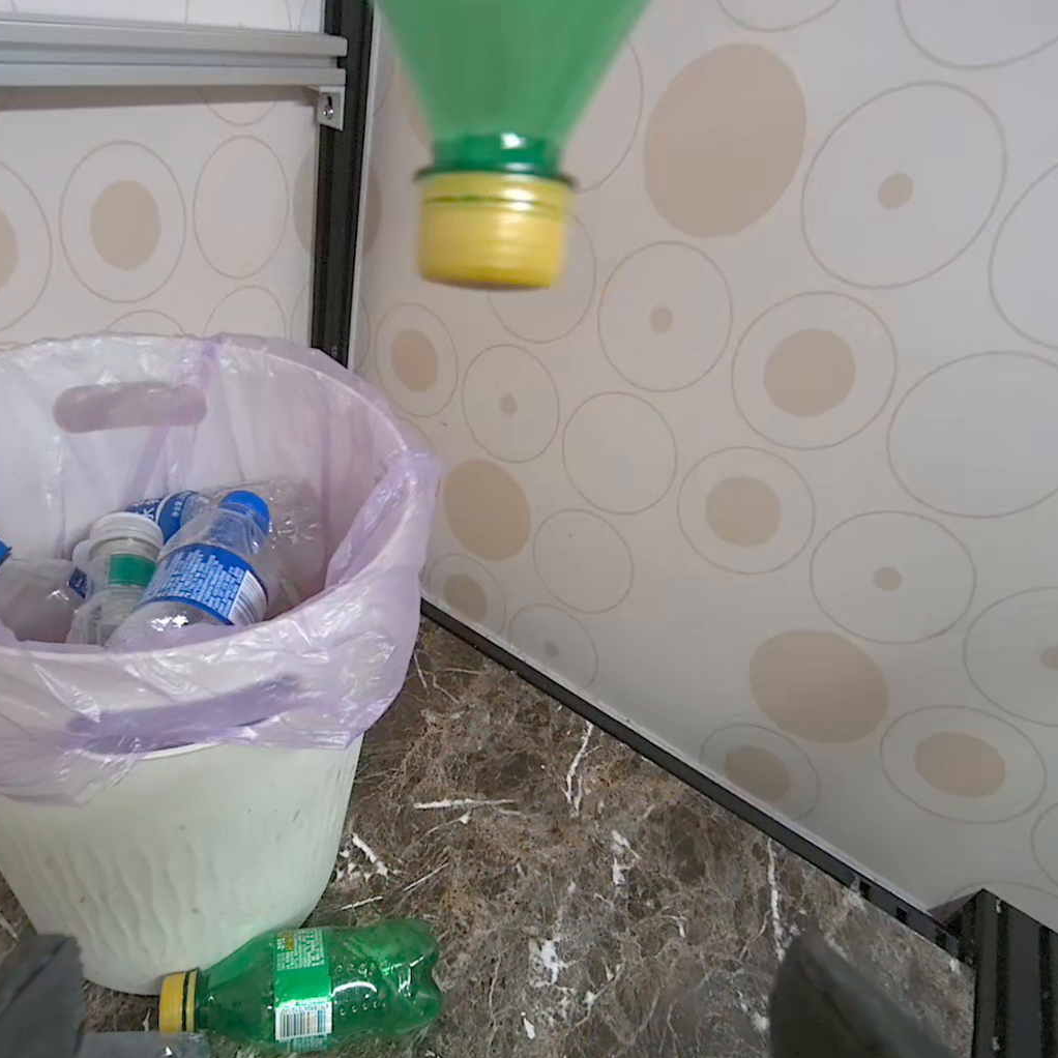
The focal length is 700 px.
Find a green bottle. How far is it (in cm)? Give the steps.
Position in the image: (314, 987)
Opposite edges: (160, 1002), (434, 978)
Apparent span = √((434 − 160)² + (1002 − 978)²) = 275 px
Real span ≈ 15.6 cm
Distance = focal length × real span / apparent span = 700 × 15.6 / 275 = 39.7 cm
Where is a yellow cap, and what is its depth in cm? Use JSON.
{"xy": [176, 991], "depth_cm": 39.5}
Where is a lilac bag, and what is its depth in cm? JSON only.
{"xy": [197, 413], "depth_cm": 45.1}
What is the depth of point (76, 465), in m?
0.439
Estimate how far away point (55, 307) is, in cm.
50.3
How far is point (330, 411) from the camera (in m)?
0.420
